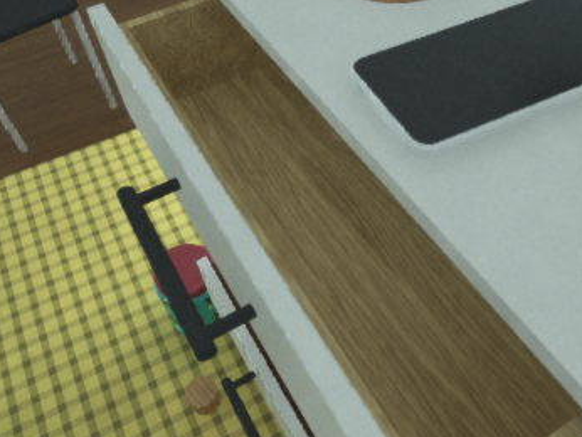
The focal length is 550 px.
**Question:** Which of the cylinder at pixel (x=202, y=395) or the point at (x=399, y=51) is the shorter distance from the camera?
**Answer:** point at (x=399, y=51)

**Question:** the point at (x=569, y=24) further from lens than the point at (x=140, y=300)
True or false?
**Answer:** false

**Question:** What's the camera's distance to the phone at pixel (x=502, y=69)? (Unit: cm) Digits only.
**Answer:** 28.2

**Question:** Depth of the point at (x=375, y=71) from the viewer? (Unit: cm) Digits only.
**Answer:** 28.7

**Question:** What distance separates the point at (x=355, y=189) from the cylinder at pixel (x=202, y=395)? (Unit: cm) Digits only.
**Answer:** 44.3

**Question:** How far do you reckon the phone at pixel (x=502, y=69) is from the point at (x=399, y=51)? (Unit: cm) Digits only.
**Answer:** 5.4

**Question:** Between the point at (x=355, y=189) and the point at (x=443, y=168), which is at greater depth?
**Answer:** point at (x=355, y=189)

